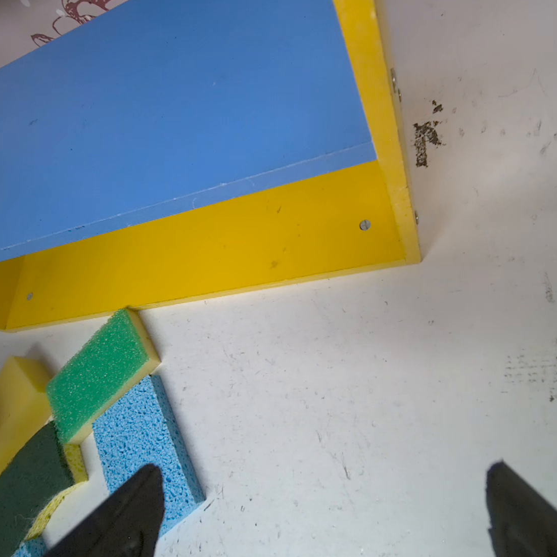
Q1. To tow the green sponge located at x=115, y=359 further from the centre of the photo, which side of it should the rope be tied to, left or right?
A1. left

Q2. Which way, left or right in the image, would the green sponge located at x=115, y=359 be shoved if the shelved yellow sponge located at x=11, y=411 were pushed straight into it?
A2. right

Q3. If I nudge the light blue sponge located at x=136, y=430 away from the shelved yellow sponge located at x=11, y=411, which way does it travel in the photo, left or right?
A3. right

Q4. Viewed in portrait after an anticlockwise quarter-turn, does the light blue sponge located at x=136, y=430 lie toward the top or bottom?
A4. bottom

